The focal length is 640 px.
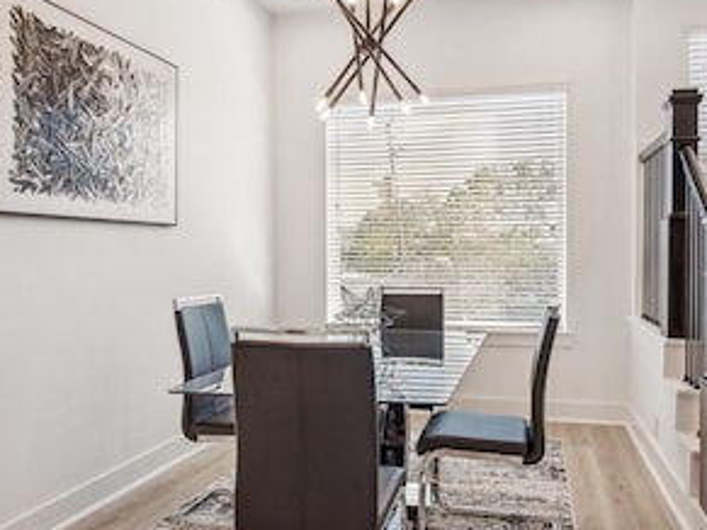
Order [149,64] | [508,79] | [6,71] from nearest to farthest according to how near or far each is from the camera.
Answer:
[6,71] < [149,64] < [508,79]

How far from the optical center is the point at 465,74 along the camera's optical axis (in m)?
4.56

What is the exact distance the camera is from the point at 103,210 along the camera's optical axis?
3104 mm

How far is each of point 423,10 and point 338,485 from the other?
3.83 m

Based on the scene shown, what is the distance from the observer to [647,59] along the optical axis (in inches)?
159

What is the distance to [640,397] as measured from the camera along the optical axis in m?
3.84

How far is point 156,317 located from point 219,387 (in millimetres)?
1252

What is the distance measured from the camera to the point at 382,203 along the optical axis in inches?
188

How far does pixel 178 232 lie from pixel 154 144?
0.55 m

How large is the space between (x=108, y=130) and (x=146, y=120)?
12.9 inches

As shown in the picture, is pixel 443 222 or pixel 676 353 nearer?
pixel 676 353

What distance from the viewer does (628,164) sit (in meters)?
4.22

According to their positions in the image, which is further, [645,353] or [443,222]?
[443,222]

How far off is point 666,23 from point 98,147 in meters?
3.50

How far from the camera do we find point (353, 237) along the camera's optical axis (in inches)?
192

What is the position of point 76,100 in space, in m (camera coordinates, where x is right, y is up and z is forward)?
(-1.20, 0.72, 2.92)

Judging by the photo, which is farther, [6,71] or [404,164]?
[404,164]

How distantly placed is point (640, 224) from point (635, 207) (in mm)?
151

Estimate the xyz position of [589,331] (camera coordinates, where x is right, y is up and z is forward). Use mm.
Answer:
(1670, -470, 4331)

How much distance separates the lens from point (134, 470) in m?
3.36

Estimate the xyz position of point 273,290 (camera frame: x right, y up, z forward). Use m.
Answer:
(-0.60, -0.20, 5.04)

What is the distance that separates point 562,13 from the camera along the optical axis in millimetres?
4366

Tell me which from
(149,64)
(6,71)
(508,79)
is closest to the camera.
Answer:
(6,71)
